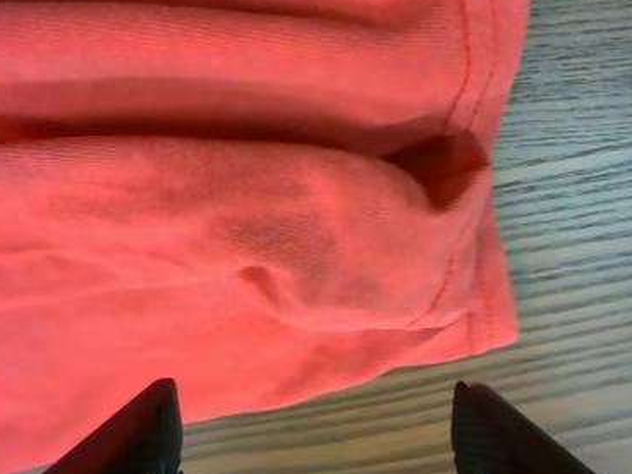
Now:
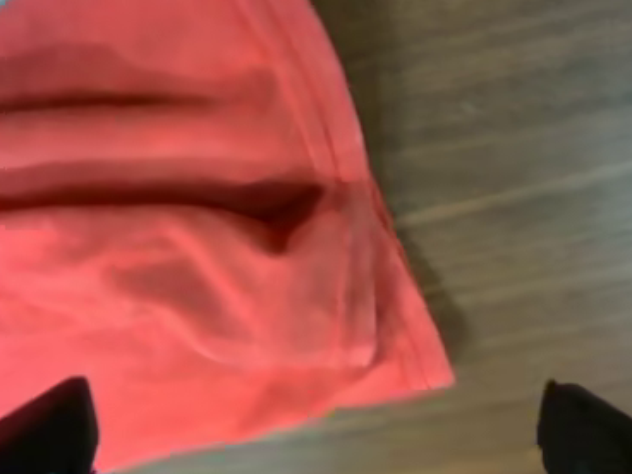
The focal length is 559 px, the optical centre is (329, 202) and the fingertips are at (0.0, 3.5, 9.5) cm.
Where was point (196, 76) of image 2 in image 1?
out of view
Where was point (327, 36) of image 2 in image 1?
out of view
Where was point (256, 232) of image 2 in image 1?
[410, 186]
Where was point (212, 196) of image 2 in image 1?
[335, 137]
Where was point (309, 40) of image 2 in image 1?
out of view
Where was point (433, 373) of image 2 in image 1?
[499, 333]
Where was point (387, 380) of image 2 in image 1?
[452, 340]
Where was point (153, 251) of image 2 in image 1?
[280, 200]
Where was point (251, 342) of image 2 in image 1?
[361, 308]
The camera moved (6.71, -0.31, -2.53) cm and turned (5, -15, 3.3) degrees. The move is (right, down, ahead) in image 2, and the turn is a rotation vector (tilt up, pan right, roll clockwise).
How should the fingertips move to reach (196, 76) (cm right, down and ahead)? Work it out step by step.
Match in image 1: out of view, so can't triangulate
Depth by eye ≈ 14.8 cm
Right of the camera = (x - centre x) × depth / focal length = (196 - 329) × 14.8 / 559 = -3.5 cm
Down from the camera = (y - centre y) × depth / focal length = (76 - 202) × 14.8 / 559 = -3.3 cm
Offset = (right, down, depth) - fingertips = (-3.5, -3.3, 14.8) - (0.0, 3.5, 9.5) = (-3.5, -6.8, 5.3) cm
Is that point where the fingertips would close? no
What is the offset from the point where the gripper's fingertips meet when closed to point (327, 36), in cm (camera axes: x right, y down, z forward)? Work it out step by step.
Match in image 1: out of view, so can't triangulate
Depth by eye ≈ 13.6 cm
Right of the camera = (x - centre x) × depth / focal length = (327 - 329) × 13.6 / 559 = 0.0 cm
Down from the camera = (y - centre y) × depth / focal length = (36 - 202) × 13.6 / 559 = -4.0 cm
Offset = (right, down, depth) - fingertips = (0.0, -4.0, 13.6) - (0.0, 3.5, 9.5) = (0.0, -7.5, 4.1) cm
Is that point where the fingertips would close? no
